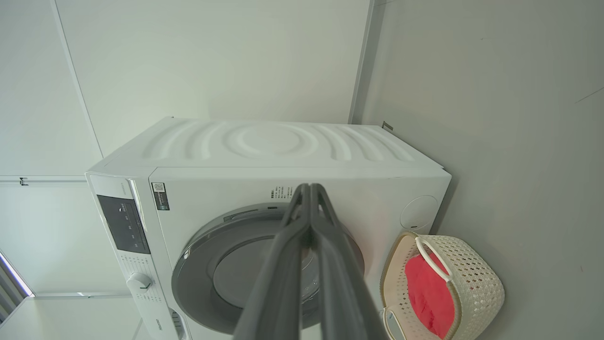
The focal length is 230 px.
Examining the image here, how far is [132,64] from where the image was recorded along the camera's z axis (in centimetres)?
73.9

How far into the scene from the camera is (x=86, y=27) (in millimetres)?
675

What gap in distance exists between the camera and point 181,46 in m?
0.732

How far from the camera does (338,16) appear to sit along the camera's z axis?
759 mm

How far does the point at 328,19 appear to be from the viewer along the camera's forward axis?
2.500 ft

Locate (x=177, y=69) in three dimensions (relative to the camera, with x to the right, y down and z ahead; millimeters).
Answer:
(-403, -326, 760)

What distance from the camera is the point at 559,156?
0.273 m

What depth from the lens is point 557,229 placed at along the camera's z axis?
0.282 m

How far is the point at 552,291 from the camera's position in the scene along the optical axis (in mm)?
285

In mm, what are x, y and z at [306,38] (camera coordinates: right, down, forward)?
(25, -435, 776)

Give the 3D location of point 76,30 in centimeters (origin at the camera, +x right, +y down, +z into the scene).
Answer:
(-68.2, -42.2, 67.6)

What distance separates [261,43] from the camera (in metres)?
0.770
